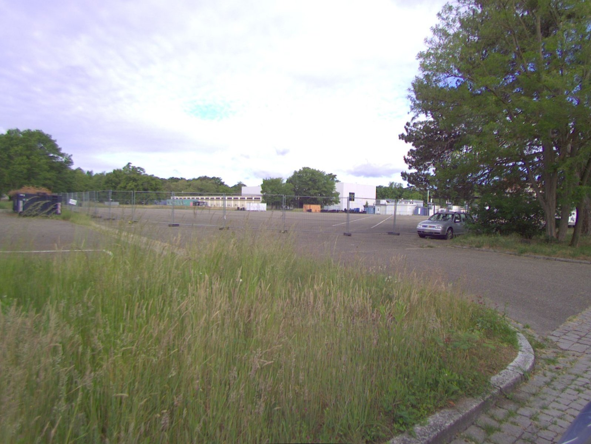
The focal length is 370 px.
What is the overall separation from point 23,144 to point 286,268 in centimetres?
7620

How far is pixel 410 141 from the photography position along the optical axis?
2400 centimetres

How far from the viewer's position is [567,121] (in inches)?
563

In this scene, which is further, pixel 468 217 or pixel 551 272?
pixel 468 217

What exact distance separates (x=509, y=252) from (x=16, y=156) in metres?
77.1

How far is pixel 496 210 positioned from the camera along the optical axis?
1691 cm

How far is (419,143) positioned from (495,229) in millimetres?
8321

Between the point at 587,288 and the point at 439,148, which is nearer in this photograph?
the point at 587,288

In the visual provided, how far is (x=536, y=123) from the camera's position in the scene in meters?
12.5

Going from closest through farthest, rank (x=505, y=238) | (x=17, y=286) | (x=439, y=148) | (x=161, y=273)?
(x=17, y=286) < (x=161, y=273) < (x=505, y=238) < (x=439, y=148)

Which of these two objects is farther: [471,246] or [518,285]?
[471,246]

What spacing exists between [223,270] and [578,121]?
12.6m

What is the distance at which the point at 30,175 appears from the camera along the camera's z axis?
65.5m

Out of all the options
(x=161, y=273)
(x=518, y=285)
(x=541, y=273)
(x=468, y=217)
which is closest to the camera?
(x=161, y=273)

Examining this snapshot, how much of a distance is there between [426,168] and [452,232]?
6.01 metres

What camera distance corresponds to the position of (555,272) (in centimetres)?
912

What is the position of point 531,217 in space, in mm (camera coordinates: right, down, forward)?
(10636, -178, 16131)

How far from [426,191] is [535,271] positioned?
14.3 metres

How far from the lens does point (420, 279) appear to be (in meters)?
7.91

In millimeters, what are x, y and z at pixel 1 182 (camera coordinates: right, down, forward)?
(-49057, -6298, 63092)

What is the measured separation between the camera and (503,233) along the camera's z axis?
16614 mm

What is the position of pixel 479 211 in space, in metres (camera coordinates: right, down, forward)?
(8.71, -0.48, 17.03)

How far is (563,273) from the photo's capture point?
29.7ft
